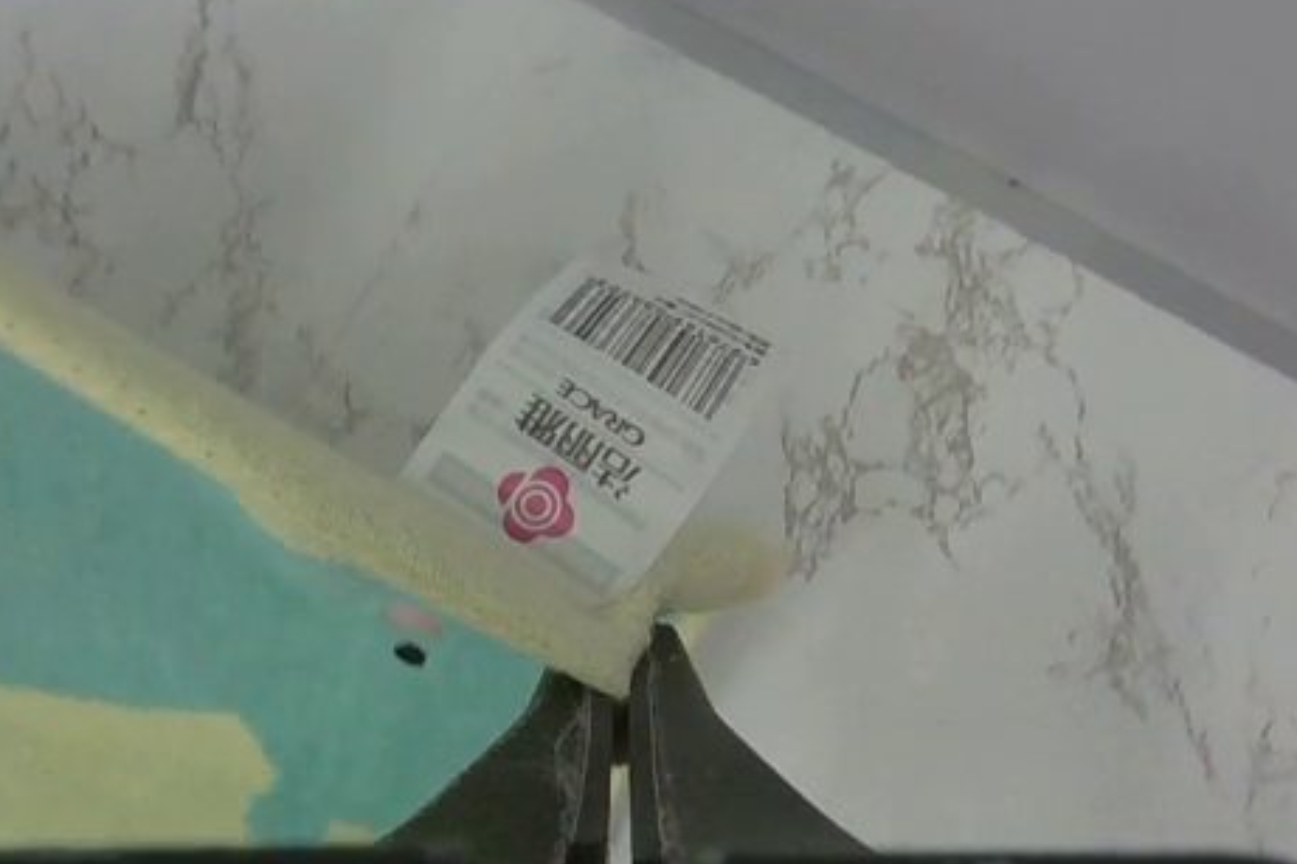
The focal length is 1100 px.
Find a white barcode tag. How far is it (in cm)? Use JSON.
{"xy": [603, 406], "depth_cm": 13.0}
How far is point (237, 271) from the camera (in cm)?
32.6
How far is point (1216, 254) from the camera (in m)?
0.352
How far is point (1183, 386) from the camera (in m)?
0.355
